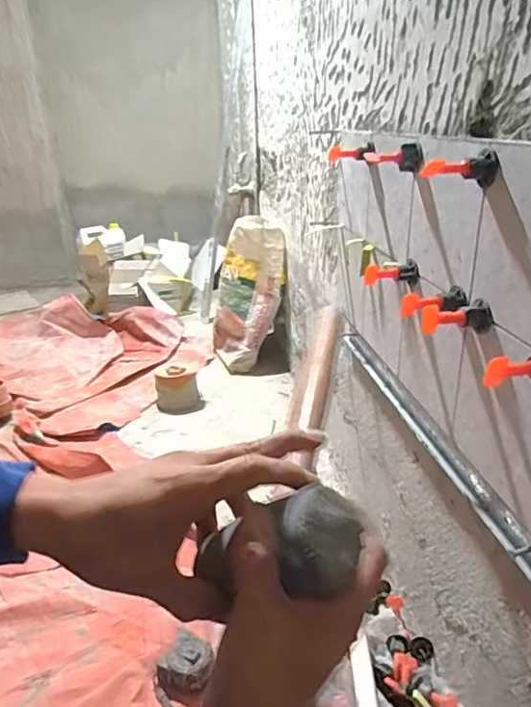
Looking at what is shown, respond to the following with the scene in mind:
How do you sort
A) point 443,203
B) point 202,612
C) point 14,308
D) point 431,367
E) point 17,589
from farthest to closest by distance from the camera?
1. point 14,308
2. point 17,589
3. point 431,367
4. point 443,203
5. point 202,612

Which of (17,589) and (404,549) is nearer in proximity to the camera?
(404,549)

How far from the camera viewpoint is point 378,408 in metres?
0.847

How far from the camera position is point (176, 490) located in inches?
11.43

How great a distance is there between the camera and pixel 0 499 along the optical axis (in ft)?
0.977

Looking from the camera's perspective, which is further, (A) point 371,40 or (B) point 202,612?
(A) point 371,40

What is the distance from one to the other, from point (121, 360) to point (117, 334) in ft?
0.630

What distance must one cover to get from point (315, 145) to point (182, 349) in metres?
0.888

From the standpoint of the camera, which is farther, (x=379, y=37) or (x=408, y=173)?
(x=379, y=37)

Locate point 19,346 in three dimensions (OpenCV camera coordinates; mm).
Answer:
(-838, -24, 1830)

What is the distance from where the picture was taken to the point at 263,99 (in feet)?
5.266

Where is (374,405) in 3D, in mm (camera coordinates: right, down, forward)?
(177, 86, 864)

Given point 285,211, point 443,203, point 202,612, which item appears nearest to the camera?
point 202,612

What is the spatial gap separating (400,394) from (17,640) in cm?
67.4

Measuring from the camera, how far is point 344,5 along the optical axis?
83.3 centimetres

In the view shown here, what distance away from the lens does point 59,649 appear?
2.579ft

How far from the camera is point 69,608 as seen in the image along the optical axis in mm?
845

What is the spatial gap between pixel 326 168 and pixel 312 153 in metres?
0.104

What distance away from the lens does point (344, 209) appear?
35.26 inches

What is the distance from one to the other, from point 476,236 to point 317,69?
70.3 centimetres

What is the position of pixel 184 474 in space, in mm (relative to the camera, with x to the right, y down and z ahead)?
(-44, 67, 293)

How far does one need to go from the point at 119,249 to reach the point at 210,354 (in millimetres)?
942

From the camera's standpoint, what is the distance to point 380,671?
69.5 cm
